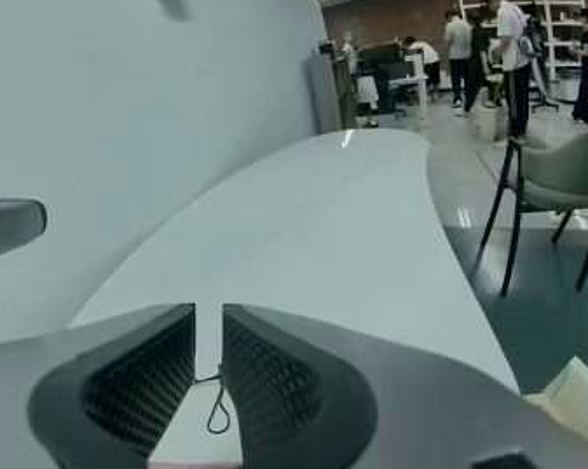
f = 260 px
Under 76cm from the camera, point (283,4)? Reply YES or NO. NO.
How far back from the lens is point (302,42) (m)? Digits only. 1.371
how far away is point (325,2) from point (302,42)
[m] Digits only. 4.161
